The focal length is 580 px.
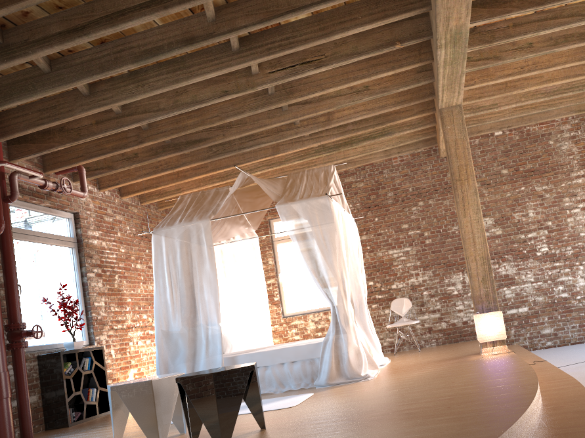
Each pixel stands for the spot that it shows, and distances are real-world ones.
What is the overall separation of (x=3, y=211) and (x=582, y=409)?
5.83m

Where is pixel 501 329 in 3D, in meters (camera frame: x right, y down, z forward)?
(2.41, 1.26, 6.42)

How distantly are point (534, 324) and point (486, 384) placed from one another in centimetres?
526

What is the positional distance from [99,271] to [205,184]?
88.4 inches

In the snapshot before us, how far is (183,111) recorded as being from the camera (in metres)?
6.55

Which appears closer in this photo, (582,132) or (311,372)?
(311,372)

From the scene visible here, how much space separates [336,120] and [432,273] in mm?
3331

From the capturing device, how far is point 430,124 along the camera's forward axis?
28.7 feet

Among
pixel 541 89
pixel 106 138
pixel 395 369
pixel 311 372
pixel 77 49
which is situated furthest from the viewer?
pixel 541 89

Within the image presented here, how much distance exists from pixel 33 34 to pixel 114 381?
479cm

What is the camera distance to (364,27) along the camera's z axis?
5.53 meters

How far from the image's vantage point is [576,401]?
3941 millimetres

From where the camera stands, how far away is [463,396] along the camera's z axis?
13.3ft

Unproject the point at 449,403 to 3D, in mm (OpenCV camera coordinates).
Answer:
(1089, 1276, 3850)

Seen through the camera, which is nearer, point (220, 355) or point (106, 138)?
point (220, 355)

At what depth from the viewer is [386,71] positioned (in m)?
6.61

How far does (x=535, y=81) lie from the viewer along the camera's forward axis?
25.8 ft

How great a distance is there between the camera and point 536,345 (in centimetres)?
902

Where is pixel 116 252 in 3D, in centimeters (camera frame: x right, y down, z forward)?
(-259, 50, 878)

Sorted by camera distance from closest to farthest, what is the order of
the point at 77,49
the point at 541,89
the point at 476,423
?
the point at 476,423 < the point at 77,49 < the point at 541,89

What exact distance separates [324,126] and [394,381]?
3.74 metres

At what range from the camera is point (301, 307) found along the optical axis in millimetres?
10205

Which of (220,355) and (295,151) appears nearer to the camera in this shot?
(220,355)
